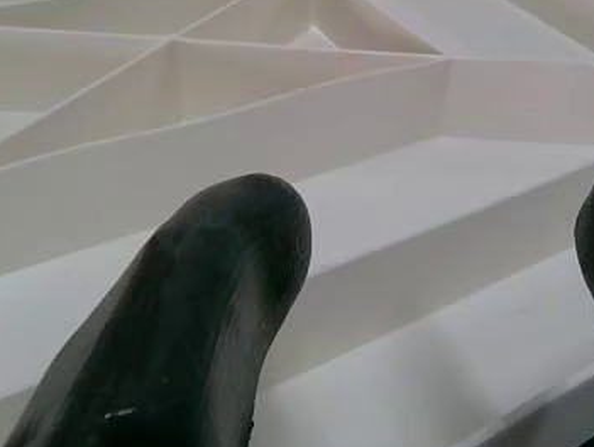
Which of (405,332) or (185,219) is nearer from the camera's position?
(185,219)

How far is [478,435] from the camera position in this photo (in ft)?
0.41

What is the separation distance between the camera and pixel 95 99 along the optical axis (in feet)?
0.70

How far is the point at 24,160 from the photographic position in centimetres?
19.9

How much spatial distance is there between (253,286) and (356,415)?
0.298 feet

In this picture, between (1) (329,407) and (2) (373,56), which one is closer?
(1) (329,407)

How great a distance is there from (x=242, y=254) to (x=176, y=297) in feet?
0.04

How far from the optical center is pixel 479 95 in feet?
0.76

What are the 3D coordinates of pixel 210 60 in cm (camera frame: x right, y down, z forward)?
(-2.9, -5.5, 23.2)

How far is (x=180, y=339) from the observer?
64 millimetres

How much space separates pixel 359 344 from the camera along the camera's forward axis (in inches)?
6.86

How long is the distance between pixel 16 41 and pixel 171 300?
7.72 inches

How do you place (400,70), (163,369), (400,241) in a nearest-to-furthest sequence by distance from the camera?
(163,369)
(400,241)
(400,70)

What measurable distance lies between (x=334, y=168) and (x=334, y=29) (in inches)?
3.64

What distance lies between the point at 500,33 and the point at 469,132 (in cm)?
9.2

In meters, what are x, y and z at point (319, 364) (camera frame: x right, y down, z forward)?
(0.006, 0.034, 0.170)

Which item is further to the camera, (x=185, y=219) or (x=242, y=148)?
(x=242, y=148)

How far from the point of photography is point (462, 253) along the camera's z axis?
0.574ft

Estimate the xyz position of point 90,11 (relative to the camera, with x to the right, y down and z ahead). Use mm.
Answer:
(-79, -82, 268)

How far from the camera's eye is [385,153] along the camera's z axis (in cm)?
23.0

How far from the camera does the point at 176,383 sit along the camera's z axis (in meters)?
0.06

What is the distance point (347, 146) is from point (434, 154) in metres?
0.03

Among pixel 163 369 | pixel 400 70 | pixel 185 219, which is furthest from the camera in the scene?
pixel 400 70
